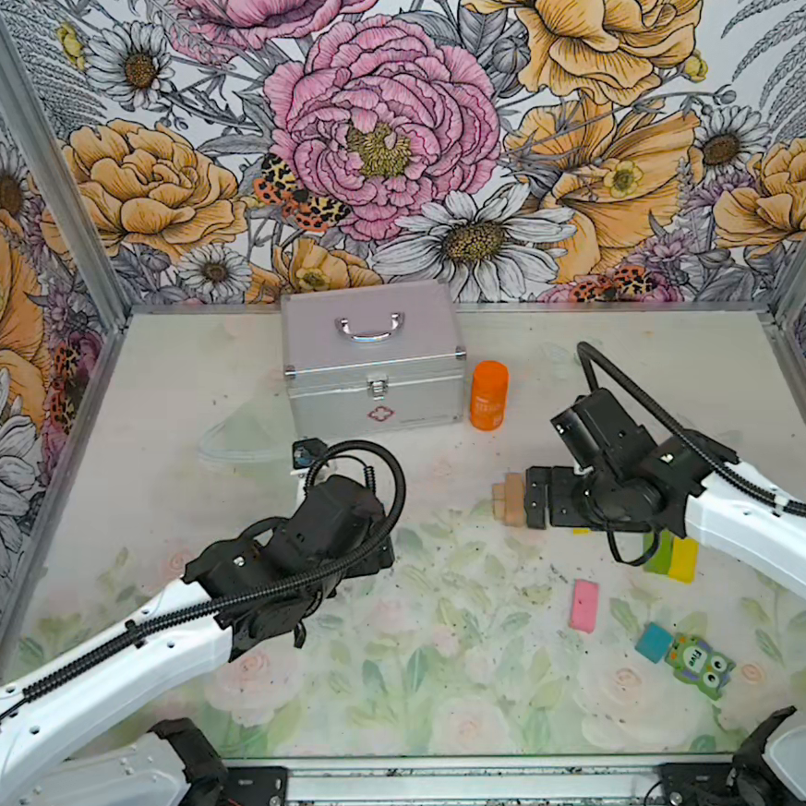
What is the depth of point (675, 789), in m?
0.759
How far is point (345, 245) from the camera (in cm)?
117.5
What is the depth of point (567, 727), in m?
0.809
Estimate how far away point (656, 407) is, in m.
0.575
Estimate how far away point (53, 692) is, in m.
0.455
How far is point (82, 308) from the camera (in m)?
1.170
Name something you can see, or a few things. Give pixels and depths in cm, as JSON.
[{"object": "silver aluminium case", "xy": [380, 356], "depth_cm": 96.4}, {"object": "teal cube block", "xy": [652, 642], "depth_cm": 86.9}, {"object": "pink rectangular block", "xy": [584, 599], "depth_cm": 90.5}, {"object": "orange cylinder bottle", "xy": [488, 380], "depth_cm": 102.4}]
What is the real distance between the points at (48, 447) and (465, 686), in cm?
70.9
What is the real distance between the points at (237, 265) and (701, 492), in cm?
89.6
